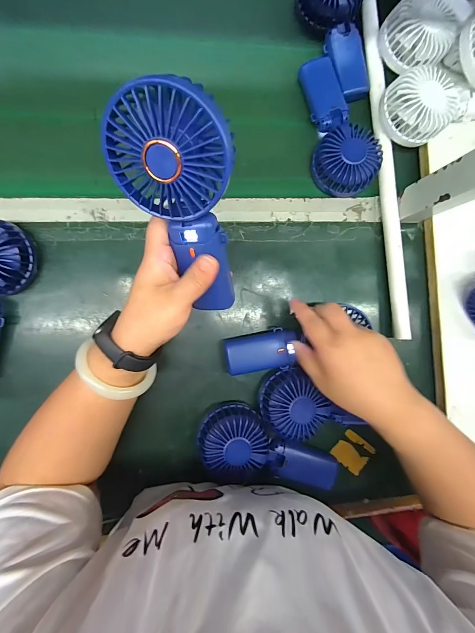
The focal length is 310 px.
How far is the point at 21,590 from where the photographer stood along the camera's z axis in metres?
0.20

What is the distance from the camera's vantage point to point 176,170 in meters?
0.20

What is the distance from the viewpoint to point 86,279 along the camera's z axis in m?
0.37

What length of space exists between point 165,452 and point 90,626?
21.0cm

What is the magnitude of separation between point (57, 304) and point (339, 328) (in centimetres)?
32.8

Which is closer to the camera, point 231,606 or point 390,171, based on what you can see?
point 231,606

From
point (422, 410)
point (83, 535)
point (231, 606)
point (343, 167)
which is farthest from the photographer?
point (343, 167)

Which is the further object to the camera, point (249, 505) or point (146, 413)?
point (146, 413)

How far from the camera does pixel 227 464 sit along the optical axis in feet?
1.19

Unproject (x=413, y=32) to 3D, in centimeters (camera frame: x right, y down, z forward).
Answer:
(21.4, -34.8, 36.3)

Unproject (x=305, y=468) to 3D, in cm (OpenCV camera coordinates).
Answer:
(8.8, 19.7, 41.6)

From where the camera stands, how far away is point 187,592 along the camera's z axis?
0.21m

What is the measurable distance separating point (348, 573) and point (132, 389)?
0.731 feet

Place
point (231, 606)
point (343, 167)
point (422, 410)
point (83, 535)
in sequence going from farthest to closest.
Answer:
1. point (343, 167)
2. point (422, 410)
3. point (83, 535)
4. point (231, 606)

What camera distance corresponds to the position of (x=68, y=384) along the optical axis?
286 millimetres

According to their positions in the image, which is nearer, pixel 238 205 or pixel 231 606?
pixel 231 606

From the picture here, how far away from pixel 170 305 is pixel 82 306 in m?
0.20

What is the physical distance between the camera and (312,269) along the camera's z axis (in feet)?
1.37

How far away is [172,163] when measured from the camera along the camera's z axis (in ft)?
0.63

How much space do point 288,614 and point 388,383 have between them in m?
0.20

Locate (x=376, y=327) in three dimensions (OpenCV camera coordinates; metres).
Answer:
(0.193, 0.013, 0.439)

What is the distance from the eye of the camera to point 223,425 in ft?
1.20

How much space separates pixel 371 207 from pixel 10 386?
0.53 meters
